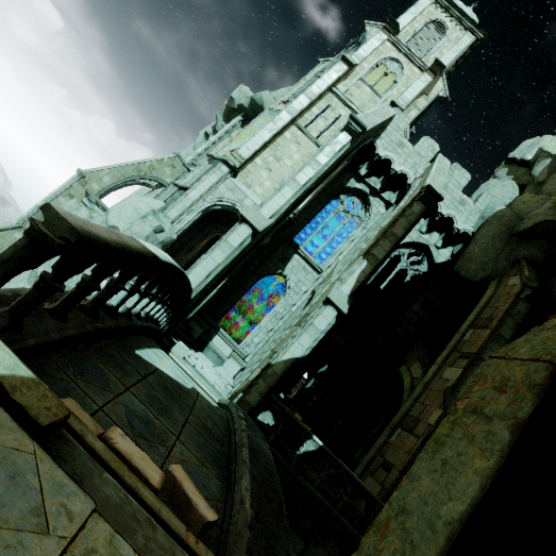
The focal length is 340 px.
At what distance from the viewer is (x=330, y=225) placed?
2573cm

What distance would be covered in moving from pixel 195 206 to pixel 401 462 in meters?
14.5

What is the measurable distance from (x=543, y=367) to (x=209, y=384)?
1024 centimetres

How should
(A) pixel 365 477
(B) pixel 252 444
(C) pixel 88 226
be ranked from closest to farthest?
1. (C) pixel 88 226
2. (B) pixel 252 444
3. (A) pixel 365 477

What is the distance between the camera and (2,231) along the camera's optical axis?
19.8 metres

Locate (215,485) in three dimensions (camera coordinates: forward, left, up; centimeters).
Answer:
(430, 79, -256)

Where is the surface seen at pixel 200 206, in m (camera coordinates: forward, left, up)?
(17.88, 4.15, 3.83)

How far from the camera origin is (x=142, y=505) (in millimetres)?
2724

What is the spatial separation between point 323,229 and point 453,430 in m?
23.4

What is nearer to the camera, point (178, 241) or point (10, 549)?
point (10, 549)

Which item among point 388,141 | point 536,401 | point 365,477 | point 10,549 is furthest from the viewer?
point 388,141

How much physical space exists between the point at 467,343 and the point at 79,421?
49.9 ft

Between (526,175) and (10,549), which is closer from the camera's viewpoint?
(10,549)

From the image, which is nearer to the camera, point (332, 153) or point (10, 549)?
point (10, 549)

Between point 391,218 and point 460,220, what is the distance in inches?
260

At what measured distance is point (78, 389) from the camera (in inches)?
143

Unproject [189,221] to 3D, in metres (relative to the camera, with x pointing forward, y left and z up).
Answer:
(17.90, 4.72, 3.04)

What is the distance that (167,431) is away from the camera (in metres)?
4.42

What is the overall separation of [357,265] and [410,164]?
31.8 feet

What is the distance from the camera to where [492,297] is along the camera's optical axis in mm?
15740

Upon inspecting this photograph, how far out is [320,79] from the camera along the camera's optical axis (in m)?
20.3

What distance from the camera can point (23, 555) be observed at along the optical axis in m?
1.47

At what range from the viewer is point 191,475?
160 inches
